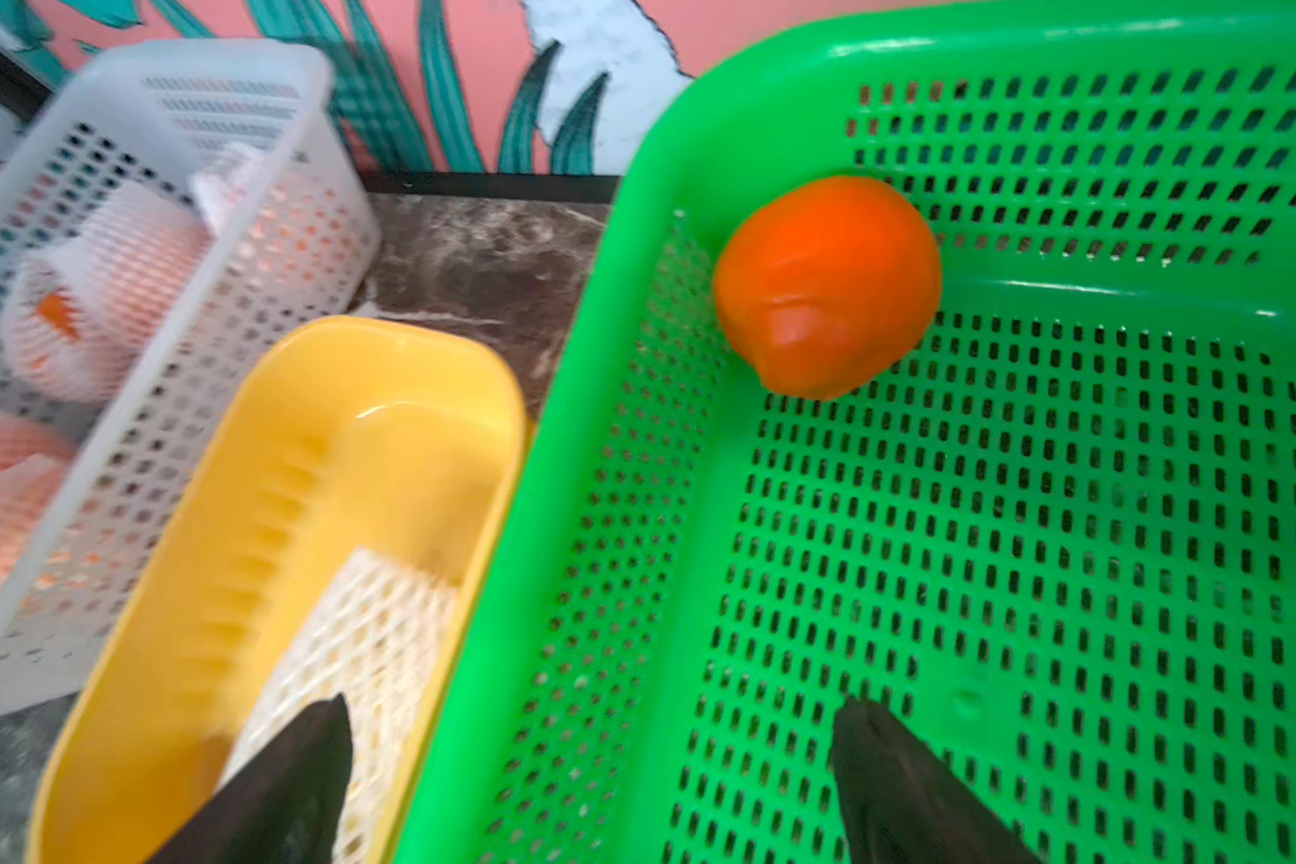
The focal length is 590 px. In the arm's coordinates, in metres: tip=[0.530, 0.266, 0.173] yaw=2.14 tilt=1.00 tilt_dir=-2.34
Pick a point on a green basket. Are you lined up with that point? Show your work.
Green basket: pixel (1121, 19)
Where the gripper would land if lowered vertically: (724, 730)
Error right in the image ≈ 0.144 m
Error up in the image ≈ 0.167 m
Image right, in the arm's axes = (cos(yaw), sin(yaw)) = (cos(2.14), sin(2.14)) = (-0.539, 0.842)
Image up, in the arm's axes = (-sin(yaw), cos(yaw)) = (-0.842, -0.539)
Move = error right × image right + error up × image up = 0.144 × (-0.539, 0.842) + 0.167 × (-0.842, -0.539) = (-0.218, 0.031) m
Goal = tip + move = (0.530, 0.266) + (-0.218, 0.031) = (0.312, 0.297) m
Length of the move = √((-0.218)² + 0.031²) = 0.220 m
Lined up (within 0.02 m)? 0.220 ≥ 0.02, so no
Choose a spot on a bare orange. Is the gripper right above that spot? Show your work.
Bare orange: pixel (828, 284)
Where the gripper would land if lowered vertically: (724, 730)
Error right in the image ≈ 0.057 m
Error up in the image ≈ 0.123 m
Image right, in the arm's axes = (cos(yaw), sin(yaw)) = (cos(2.14), sin(2.14)) = (-0.539, 0.842)
Image up, in the arm's axes = (-sin(yaw), cos(yaw)) = (-0.842, -0.539)
Move = error right × image right + error up × image up = 0.057 × (-0.539, 0.842) + 0.123 × (-0.842, -0.539) = (-0.134, -0.018) m
Goal = tip + move = (0.530, 0.266) + (-0.134, -0.018) = (0.396, 0.248) m
Length of the move = √((-0.134)² + (-0.018)²) = 0.135 m
Lined up (within 0.02 m)? 0.135 ≥ 0.02, so no
